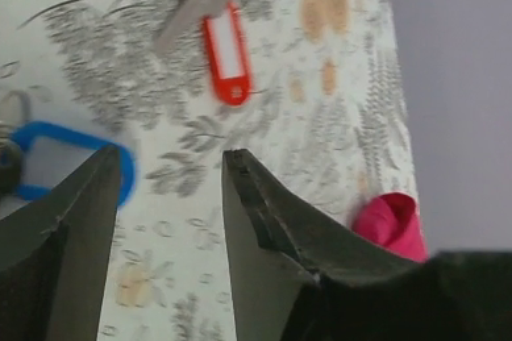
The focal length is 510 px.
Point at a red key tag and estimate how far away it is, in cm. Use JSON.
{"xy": [223, 30], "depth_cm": 21.7}
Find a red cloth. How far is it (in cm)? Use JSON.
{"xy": [386, 221], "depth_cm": 32.2}
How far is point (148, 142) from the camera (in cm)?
18.0
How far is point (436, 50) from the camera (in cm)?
45.5
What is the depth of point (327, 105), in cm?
30.4
